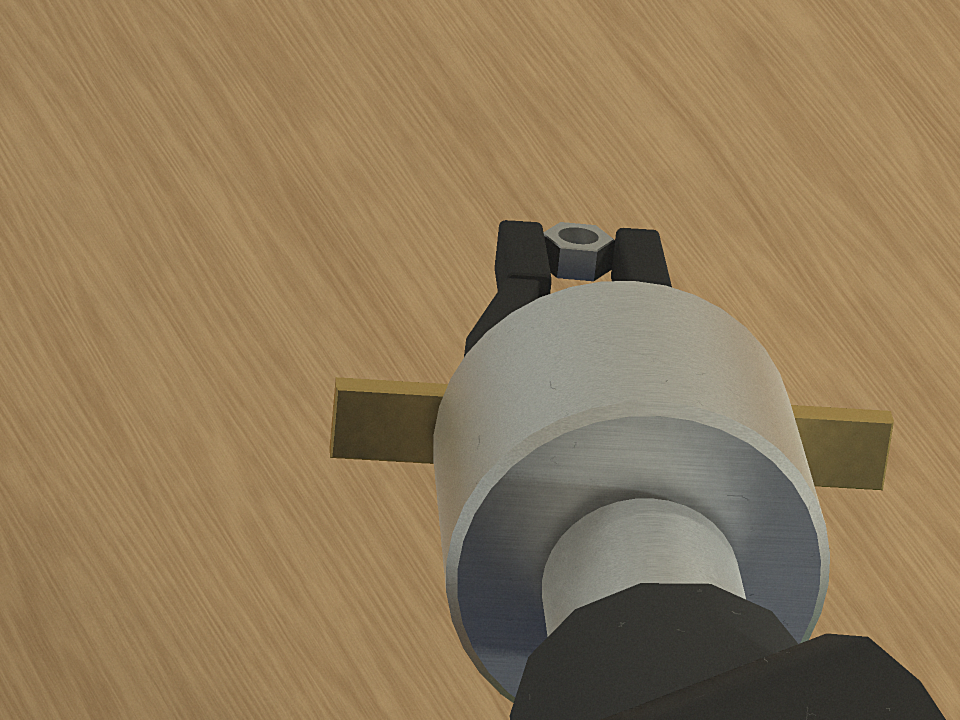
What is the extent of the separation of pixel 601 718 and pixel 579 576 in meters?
0.074

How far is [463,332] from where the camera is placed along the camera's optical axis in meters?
2.540

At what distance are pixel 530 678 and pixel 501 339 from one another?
0.117 m

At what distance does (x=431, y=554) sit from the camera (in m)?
2.422

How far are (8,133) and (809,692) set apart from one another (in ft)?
6.567

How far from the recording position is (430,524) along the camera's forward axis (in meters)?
2.437

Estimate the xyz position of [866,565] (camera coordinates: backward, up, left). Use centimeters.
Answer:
(-244.3, -13.3, -25.1)

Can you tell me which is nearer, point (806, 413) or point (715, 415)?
point (715, 415)

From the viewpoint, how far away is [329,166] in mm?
2625

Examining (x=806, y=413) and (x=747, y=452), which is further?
(x=806, y=413)

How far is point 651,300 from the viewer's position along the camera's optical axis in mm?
823

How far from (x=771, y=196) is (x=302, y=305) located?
13.66 inches

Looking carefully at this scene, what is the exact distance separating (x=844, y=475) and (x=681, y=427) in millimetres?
91

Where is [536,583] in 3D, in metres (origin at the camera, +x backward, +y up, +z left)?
(-0.792, -0.047, -0.012)

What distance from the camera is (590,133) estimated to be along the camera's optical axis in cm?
266.4

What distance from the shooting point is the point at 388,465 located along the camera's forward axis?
246.5 centimetres

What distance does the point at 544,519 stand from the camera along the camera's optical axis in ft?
2.576

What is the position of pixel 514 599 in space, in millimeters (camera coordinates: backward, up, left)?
(-793, -51, -7)

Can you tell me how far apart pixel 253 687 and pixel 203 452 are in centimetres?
18.7

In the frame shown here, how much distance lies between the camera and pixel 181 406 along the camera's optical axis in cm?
248.2

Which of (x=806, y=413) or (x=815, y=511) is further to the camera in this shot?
(x=806, y=413)
